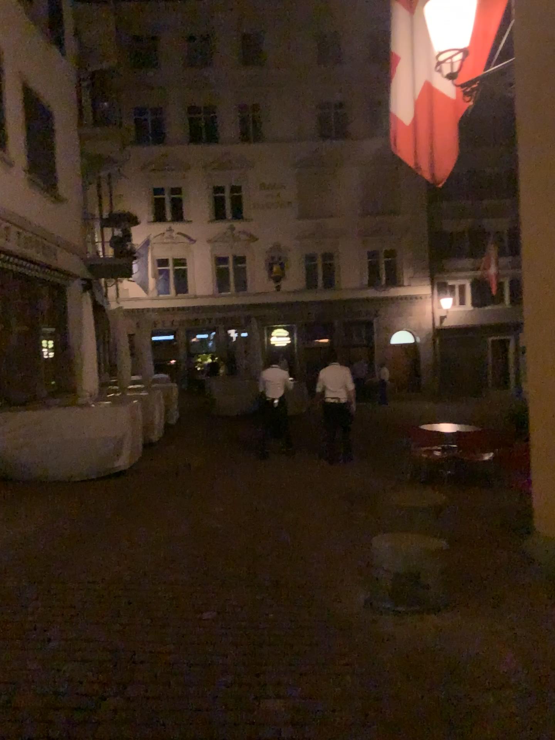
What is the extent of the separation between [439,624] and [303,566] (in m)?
1.31

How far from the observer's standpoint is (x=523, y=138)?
434cm

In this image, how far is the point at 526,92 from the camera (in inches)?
167

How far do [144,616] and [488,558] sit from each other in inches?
97.1

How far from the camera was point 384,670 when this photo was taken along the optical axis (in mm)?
3064

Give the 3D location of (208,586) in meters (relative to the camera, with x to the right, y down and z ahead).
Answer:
(-0.46, 1.53, 4.19)

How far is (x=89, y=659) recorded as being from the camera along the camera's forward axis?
3.19 metres

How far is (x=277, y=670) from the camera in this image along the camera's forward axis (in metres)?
3.10

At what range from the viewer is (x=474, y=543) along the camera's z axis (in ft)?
15.6

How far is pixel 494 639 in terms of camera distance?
3.33m

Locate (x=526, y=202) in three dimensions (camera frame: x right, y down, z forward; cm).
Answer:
(179, -114, 439)

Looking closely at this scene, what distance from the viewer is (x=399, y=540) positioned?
4.07 meters

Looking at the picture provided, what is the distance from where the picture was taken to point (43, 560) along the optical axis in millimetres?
4680

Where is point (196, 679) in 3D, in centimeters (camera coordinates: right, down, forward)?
(-39, 156, 302)
